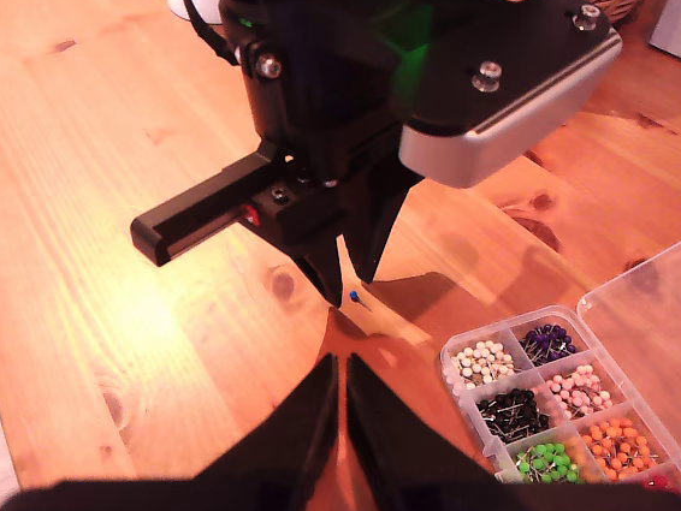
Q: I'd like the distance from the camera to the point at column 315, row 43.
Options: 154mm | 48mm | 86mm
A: 154mm
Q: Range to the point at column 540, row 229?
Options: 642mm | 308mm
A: 308mm
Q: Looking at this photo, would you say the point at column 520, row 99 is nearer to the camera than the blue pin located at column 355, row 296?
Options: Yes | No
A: Yes
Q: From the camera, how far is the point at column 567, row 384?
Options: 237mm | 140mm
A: 237mm
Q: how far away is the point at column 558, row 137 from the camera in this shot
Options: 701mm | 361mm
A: 361mm
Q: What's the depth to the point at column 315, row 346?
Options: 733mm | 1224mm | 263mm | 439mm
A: 263mm
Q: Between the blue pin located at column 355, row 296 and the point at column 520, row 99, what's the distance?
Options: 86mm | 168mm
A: 168mm
